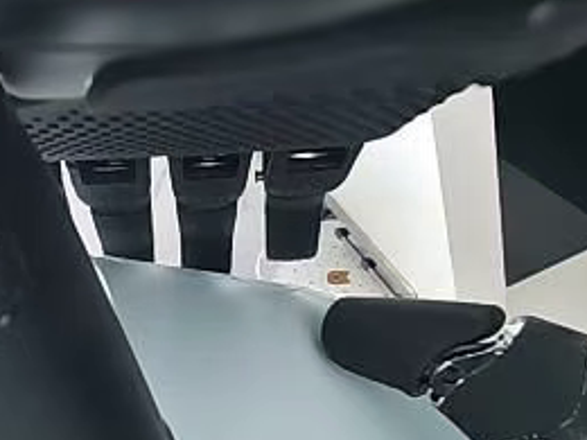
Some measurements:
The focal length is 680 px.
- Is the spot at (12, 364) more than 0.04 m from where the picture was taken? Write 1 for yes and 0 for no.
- 1
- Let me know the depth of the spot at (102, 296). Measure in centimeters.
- 6.9 cm.
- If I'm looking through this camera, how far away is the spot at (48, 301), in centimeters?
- 6.0 cm.
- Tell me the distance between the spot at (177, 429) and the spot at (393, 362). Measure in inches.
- 2.0 in.
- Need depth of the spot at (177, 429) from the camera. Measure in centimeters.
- 14.5 cm.
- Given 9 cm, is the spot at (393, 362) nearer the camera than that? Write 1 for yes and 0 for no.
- 0
